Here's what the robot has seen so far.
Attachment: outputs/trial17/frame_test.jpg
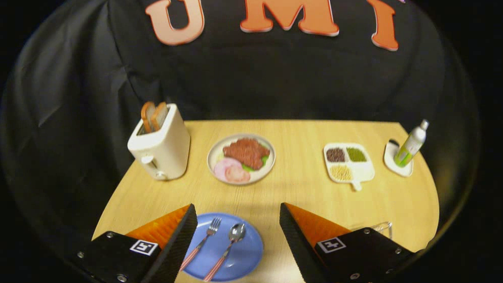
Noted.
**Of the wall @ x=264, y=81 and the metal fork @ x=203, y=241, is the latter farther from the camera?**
nope

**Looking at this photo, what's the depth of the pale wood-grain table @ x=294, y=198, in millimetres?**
about 379 mm

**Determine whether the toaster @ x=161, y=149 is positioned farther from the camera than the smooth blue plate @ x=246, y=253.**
yep

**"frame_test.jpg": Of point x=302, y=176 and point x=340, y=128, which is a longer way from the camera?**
point x=340, y=128

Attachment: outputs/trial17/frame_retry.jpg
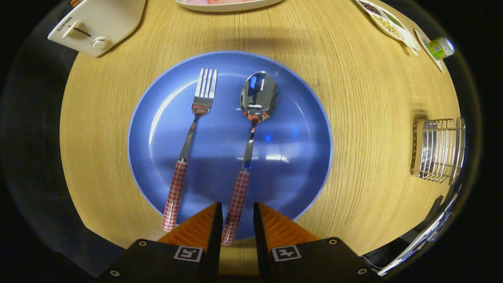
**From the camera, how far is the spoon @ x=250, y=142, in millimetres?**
about 165 mm

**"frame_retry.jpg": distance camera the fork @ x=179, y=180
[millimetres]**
about 146 mm

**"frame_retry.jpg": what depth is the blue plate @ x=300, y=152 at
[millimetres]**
about 161 mm

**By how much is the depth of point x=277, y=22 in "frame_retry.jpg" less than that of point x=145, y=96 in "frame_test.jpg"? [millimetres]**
588 mm

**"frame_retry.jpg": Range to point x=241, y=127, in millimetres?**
about 167 mm

